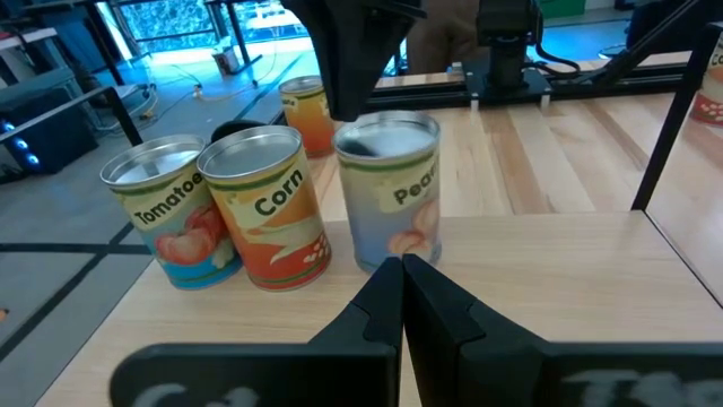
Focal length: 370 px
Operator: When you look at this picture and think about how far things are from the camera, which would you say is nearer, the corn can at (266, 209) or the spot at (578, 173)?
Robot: The corn can at (266, 209) is the nearer one.
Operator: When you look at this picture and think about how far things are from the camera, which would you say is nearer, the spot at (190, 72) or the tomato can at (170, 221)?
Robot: The tomato can at (170, 221) is the nearer one.
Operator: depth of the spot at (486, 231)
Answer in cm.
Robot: The spot at (486, 231) sits about 29.1 cm away.
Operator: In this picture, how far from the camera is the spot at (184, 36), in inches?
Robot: Maybe 162.3 in.
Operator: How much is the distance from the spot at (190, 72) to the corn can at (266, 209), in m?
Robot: My estimate is 4.797 m.
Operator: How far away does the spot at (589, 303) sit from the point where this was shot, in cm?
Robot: It's about 22.5 cm away.
